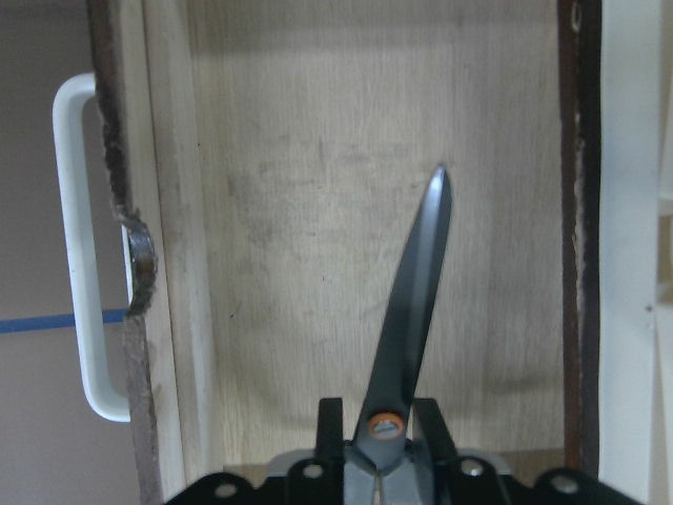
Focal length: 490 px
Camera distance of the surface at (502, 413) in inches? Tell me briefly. I'd say 11.3 in.
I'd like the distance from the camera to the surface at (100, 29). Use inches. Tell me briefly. Maybe 7.4 in.
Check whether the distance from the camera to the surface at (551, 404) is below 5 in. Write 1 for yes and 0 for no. 0
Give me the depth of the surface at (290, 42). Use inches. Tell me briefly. Depth: 10.0 in.
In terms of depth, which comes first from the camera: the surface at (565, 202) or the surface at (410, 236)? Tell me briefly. The surface at (410, 236) is closer to the camera.
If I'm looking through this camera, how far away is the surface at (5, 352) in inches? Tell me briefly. 14.6 in from the camera.
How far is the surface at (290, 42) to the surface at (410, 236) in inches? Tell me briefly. 6.8 in
